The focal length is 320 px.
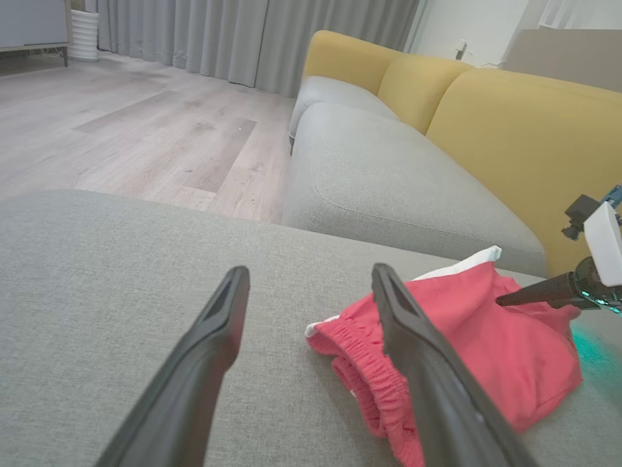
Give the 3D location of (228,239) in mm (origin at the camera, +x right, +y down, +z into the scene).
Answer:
(-92, 7, 352)

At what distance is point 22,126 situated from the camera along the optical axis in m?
1.300

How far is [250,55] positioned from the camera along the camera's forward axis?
130.22 inches

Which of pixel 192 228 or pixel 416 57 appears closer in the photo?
pixel 192 228

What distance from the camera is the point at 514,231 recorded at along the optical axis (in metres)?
0.687

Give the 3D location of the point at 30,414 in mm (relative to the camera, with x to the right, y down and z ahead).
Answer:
(-155, 99, 161)

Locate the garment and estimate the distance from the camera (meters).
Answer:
(503, 350), 0.265 meters

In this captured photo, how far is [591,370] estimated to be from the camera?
0.959ft

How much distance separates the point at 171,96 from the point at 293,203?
207.5 cm

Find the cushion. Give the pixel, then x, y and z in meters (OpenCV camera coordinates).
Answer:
[55, 292], at (-0.197, 0.045, 0.235)

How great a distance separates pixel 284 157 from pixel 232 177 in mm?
476

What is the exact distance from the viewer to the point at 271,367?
0.717 feet

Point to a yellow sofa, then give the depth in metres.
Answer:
(542, 122), 0.855 metres

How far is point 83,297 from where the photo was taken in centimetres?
23.5

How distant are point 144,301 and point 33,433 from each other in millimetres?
106

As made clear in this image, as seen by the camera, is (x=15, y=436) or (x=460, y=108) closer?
(x=15, y=436)

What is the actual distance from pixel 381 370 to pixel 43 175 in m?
1.291

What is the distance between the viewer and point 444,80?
151.7 cm

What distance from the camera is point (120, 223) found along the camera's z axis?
335 millimetres

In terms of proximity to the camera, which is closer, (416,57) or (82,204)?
(82,204)
